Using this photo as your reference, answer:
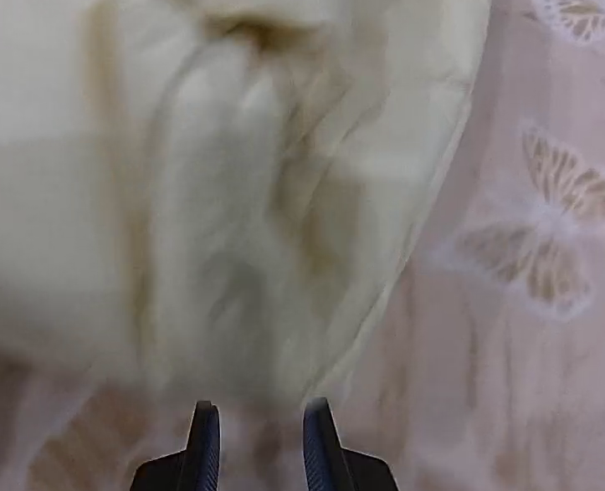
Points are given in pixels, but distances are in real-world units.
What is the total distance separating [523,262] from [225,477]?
0.379 feet

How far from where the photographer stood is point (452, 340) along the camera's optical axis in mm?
151

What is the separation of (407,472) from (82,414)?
9.9cm

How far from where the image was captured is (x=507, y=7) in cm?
22.1

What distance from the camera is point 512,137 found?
0.185m

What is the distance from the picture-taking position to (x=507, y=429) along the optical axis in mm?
138

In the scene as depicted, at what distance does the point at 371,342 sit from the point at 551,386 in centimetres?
5.9

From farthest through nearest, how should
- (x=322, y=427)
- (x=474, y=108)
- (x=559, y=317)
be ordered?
(x=474, y=108) > (x=559, y=317) > (x=322, y=427)

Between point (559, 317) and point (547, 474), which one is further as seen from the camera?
point (559, 317)

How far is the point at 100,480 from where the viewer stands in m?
0.134

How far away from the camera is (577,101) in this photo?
19.3 centimetres

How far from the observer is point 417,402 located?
0.143 metres

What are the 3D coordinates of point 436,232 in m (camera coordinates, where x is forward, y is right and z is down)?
(0.168, 0.044, -0.005)

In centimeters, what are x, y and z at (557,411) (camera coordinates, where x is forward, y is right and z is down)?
(13.9, 7.9, 4.8)

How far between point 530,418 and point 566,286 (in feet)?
0.152

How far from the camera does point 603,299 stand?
0.154m

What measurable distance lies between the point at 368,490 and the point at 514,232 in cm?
11.3

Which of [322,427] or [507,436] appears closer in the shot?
[322,427]

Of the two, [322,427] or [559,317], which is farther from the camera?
[559,317]

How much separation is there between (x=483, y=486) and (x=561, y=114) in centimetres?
14.6

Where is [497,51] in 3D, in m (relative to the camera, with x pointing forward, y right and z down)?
(0.207, 0.087, -0.086)

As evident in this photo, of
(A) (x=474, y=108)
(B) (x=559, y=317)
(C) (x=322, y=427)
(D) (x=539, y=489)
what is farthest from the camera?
(A) (x=474, y=108)

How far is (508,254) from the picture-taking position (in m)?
0.163
